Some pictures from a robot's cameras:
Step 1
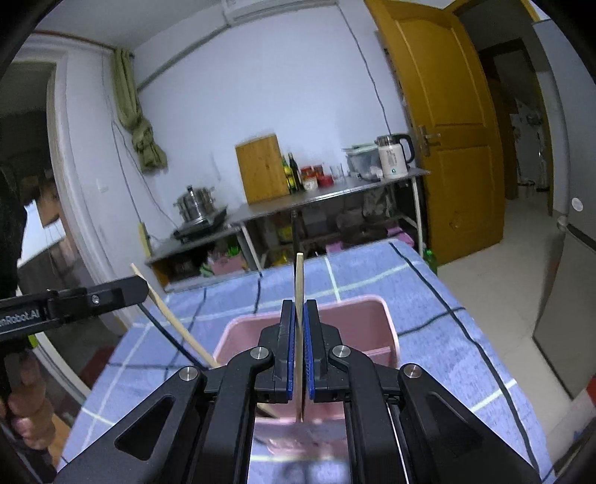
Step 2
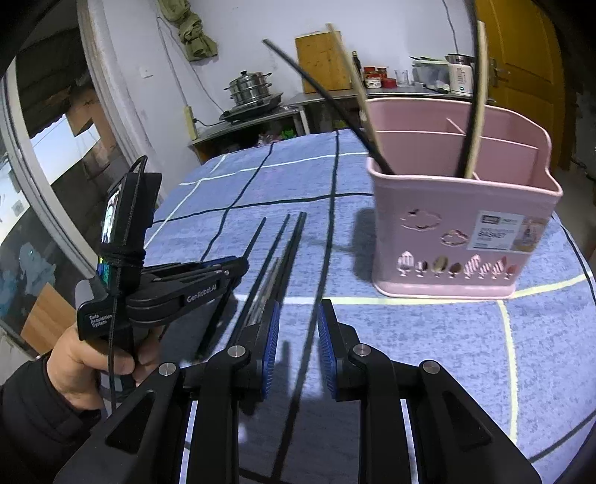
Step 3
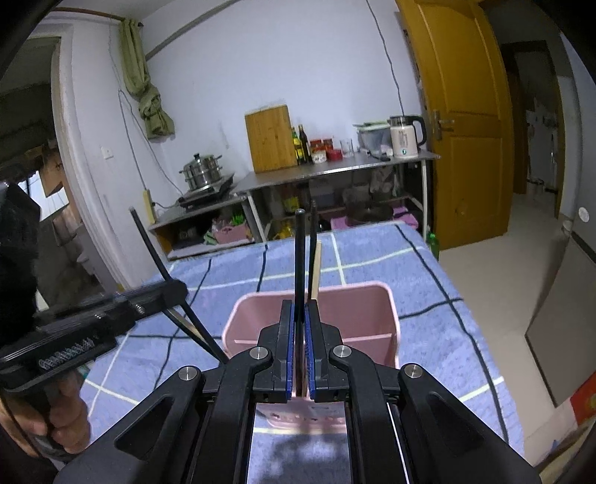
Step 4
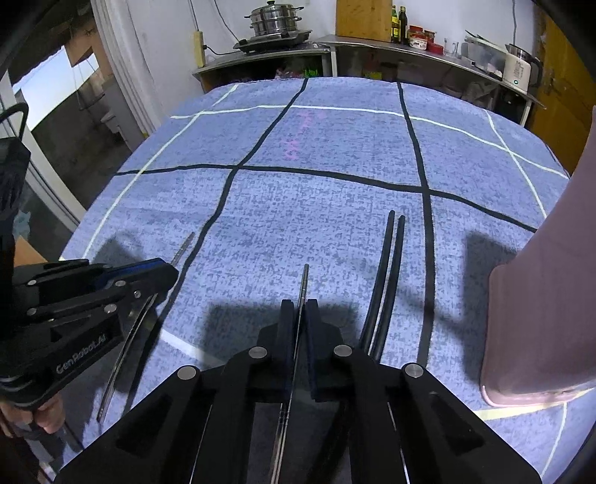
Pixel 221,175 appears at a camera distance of 201mm.
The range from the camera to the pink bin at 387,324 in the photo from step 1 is 158mm.
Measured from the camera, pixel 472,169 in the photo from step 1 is 1144mm away.
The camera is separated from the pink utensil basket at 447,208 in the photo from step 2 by 111mm.
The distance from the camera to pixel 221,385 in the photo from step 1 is 62mm.
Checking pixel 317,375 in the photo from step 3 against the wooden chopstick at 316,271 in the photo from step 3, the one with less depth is pixel 317,375 in the photo from step 3.
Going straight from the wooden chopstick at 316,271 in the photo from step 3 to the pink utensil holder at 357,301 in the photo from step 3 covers 84mm.
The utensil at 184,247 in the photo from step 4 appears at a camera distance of 162mm.
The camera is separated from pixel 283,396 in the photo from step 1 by 64mm.
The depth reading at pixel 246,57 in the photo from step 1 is 1203mm.
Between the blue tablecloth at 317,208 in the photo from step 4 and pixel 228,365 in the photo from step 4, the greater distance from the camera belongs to the blue tablecloth at 317,208 in the photo from step 4.
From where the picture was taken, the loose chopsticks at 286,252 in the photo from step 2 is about 248mm away.
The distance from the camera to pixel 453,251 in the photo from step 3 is 1393mm.
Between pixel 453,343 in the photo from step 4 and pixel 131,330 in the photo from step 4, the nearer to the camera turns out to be pixel 453,343 in the photo from step 4.
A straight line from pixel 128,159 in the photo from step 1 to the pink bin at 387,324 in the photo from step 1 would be 1822mm long.
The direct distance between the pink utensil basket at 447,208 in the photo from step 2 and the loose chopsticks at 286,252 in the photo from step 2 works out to 170mm.
